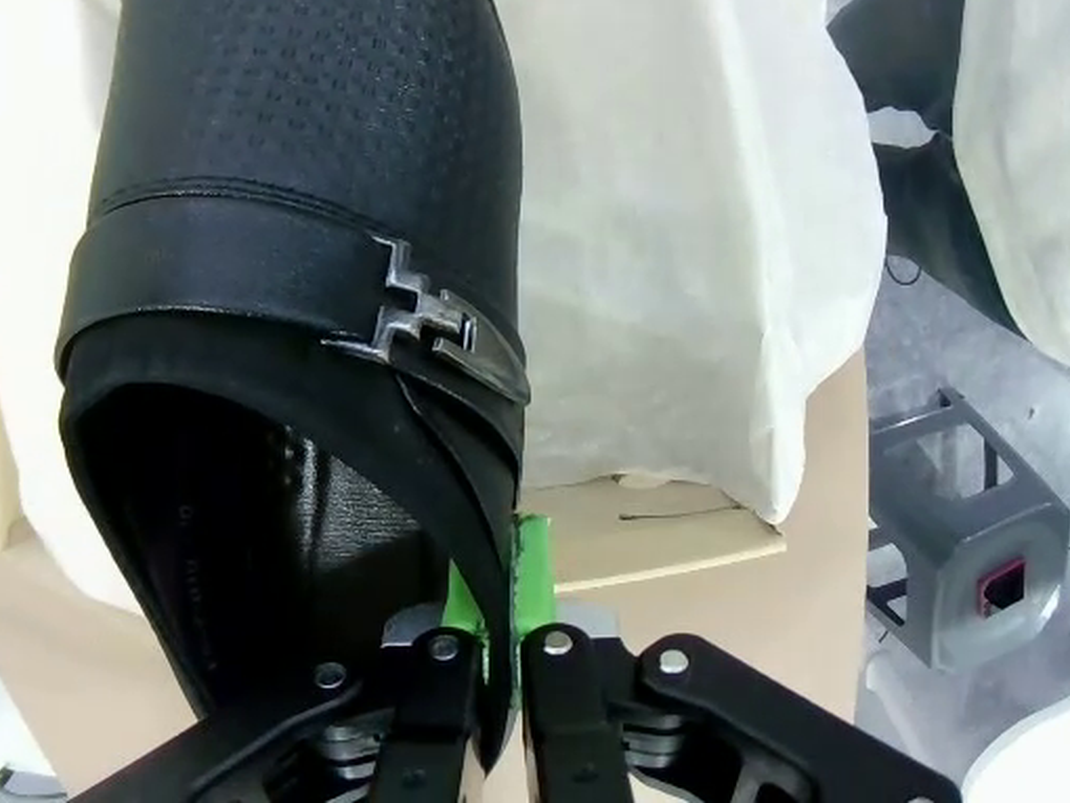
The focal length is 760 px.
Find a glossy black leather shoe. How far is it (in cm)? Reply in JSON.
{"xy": [294, 367], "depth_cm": 10.7}
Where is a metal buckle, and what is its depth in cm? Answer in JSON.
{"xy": [468, 340], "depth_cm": 12.6}
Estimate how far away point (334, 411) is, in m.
0.11
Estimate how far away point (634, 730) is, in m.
0.10
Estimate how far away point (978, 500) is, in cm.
87.1
